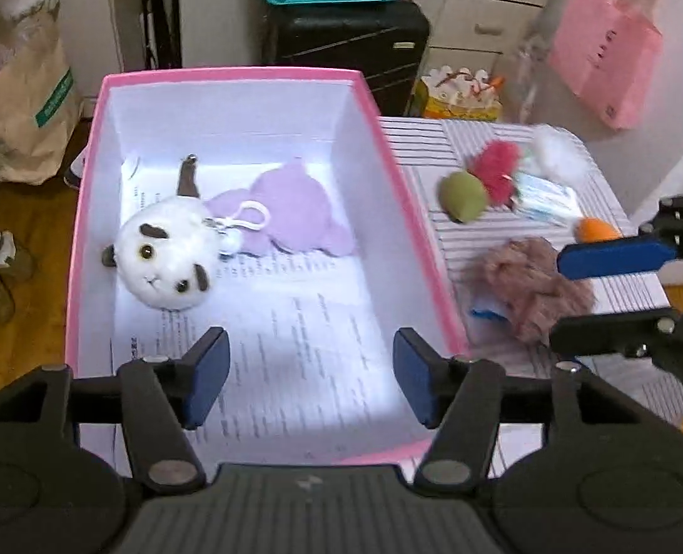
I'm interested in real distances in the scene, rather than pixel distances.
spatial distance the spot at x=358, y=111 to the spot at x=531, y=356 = 251 mm
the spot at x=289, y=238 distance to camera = 357 mm
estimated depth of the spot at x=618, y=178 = 1004 mm
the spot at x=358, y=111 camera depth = 351 mm
